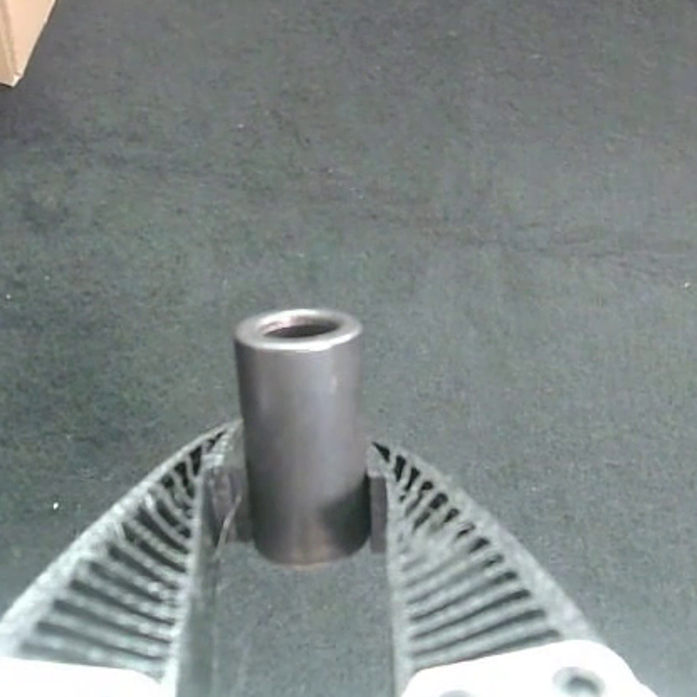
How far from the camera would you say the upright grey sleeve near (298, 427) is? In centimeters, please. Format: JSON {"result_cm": 11.0}
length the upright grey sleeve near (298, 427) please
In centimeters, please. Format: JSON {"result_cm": 3.9}
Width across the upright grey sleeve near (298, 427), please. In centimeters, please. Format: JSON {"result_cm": 1.8}
